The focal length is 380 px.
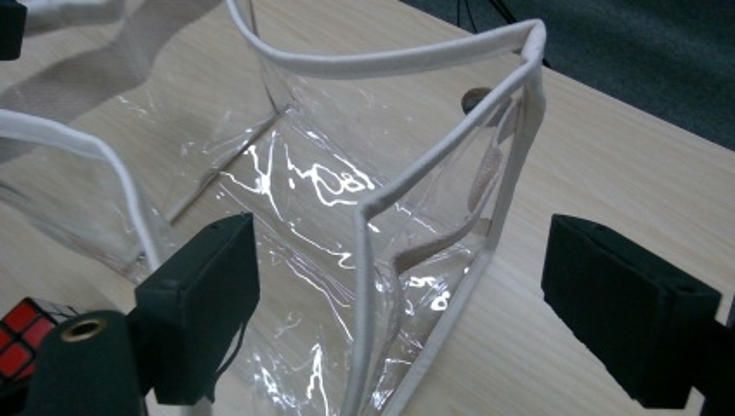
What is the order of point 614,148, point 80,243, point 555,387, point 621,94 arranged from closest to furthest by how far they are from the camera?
point 555,387 → point 80,243 → point 614,148 → point 621,94

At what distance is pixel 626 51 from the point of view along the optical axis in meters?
1.261

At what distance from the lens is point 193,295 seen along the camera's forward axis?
6.5cm

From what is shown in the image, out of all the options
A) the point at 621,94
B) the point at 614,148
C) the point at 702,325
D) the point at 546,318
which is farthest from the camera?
the point at 621,94

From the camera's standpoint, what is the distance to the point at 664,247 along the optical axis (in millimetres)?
316

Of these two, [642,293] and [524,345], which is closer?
[642,293]

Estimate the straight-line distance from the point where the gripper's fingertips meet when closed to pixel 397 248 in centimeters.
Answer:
20.7

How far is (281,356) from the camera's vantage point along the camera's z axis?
11.08 inches

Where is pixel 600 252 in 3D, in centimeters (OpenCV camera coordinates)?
(4.8, 0.9, 7.7)

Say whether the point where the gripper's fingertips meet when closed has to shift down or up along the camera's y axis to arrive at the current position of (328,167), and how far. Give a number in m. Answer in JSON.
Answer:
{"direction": "up", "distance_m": 0.044}

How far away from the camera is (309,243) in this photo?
31.9 centimetres

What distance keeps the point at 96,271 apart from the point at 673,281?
1.226 ft

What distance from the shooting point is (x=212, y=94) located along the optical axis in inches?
15.41

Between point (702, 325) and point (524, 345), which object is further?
point (524, 345)

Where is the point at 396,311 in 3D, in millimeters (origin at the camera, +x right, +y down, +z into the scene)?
(23, 81, 295)

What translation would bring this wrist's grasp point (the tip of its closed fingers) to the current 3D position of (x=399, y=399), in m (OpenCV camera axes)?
(0.015, 0.130, 0.156)

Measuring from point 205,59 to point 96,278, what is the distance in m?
0.249

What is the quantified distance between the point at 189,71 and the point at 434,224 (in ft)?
1.009

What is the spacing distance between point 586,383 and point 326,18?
1.444 feet

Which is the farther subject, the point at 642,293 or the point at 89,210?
the point at 89,210

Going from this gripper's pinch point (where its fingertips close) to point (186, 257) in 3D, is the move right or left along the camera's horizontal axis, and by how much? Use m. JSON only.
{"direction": "left", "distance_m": 0.044}

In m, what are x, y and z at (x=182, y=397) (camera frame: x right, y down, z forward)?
(-0.032, 0.033, 0.066)

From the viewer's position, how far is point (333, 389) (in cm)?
27.1

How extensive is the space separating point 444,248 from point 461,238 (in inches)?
0.71

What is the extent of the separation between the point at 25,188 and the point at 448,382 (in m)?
0.409

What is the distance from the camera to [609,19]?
132.3 cm

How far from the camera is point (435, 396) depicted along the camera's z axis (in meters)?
0.269
